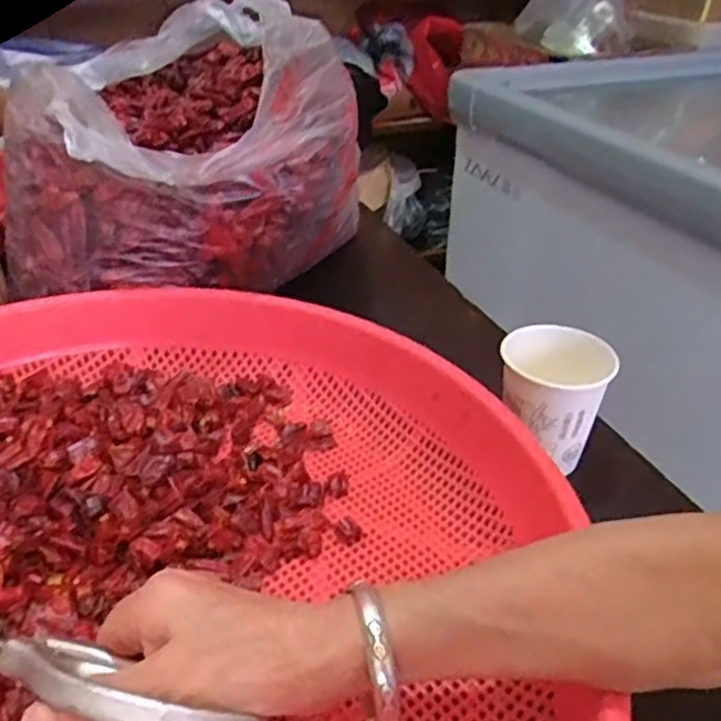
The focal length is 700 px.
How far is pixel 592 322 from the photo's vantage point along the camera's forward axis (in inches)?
46.87

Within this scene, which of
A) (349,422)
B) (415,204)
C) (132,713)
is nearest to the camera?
(132,713)

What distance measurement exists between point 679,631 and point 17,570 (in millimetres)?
328

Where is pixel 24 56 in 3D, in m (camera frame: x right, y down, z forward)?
(-0.825, -0.746, 1.713)

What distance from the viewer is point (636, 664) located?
0.273 metres

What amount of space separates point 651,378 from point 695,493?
0.724 feet

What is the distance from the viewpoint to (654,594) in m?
0.270

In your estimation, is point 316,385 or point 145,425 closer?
point 145,425

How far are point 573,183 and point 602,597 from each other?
84.1cm

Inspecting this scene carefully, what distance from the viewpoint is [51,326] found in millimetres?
537

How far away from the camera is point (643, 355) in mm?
1132

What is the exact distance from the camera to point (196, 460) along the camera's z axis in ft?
1.517

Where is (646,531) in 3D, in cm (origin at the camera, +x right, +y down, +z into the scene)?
(11.6, 6.9, 28.7)

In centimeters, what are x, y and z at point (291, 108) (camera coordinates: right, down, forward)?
(-5.2, -18.8, 52.3)

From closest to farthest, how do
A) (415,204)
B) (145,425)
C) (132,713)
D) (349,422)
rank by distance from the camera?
(132,713), (145,425), (349,422), (415,204)

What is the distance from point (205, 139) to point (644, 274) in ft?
2.129

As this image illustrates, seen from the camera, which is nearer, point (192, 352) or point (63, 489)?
point (63, 489)

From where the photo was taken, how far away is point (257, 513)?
42.9cm

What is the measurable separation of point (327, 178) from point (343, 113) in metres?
0.053

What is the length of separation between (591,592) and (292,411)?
0.981 feet

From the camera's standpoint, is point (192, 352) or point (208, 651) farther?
point (192, 352)

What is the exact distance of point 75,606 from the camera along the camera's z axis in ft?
1.235

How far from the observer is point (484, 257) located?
1.376 meters
